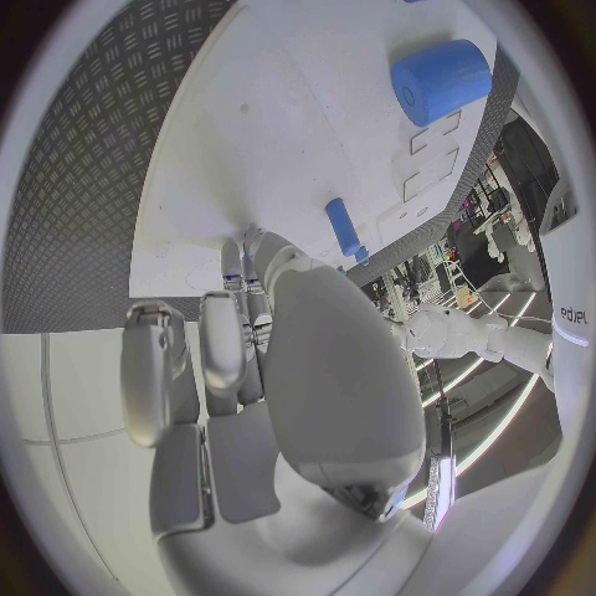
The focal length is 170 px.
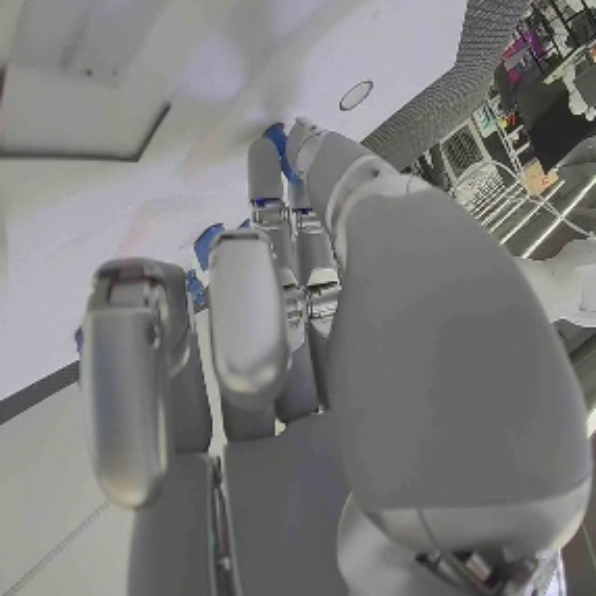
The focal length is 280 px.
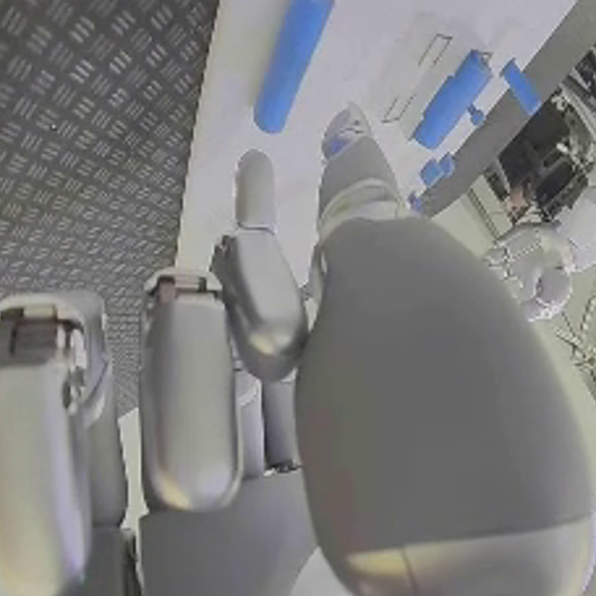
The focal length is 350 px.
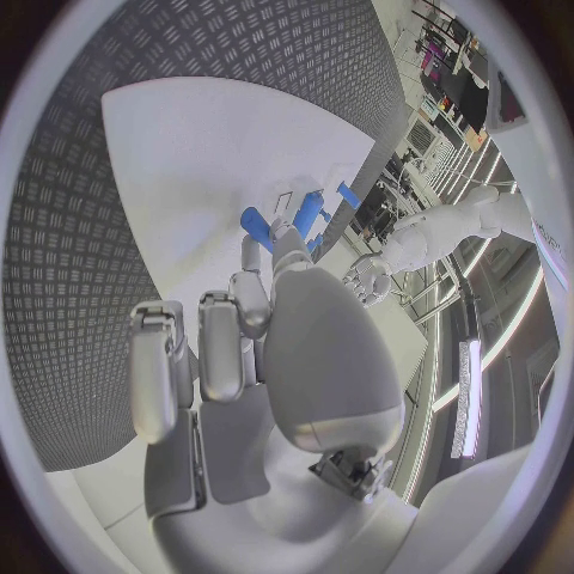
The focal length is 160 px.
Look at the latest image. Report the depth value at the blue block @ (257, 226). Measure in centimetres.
12.2 cm
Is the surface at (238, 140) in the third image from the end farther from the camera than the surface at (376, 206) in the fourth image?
No
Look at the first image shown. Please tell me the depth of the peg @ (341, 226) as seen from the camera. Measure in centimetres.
12.4 cm
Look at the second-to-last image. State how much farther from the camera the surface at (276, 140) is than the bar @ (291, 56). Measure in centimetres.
6.1 cm
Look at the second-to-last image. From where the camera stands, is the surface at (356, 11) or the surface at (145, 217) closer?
The surface at (356, 11)
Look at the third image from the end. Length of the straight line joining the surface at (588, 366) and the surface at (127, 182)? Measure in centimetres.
396.4 cm
